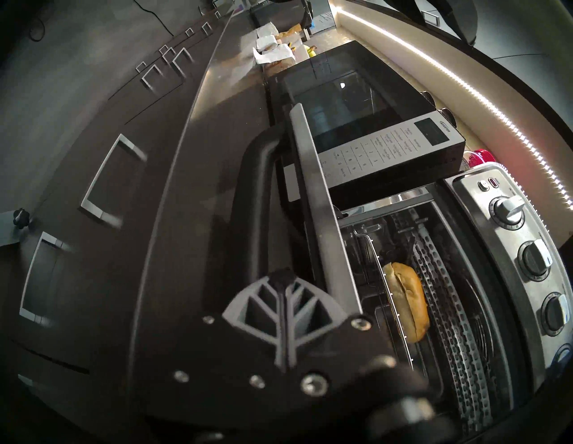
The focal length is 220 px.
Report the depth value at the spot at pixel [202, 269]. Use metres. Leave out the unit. 0.134
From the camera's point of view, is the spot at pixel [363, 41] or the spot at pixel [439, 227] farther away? spot at pixel [363, 41]
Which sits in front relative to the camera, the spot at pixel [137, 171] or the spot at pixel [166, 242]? spot at pixel [166, 242]
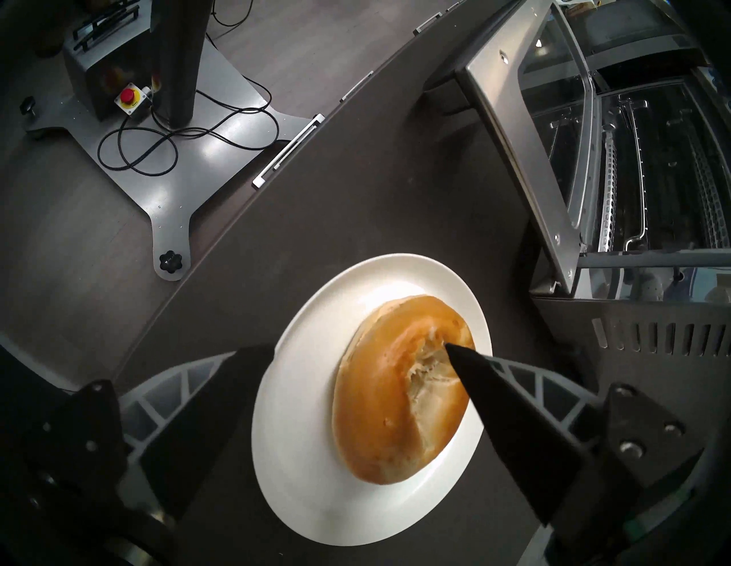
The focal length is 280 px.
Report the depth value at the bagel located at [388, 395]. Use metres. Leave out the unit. 0.128
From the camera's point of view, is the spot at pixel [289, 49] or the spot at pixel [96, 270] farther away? spot at pixel [289, 49]
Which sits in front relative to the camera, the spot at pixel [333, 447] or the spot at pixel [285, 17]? spot at pixel [333, 447]
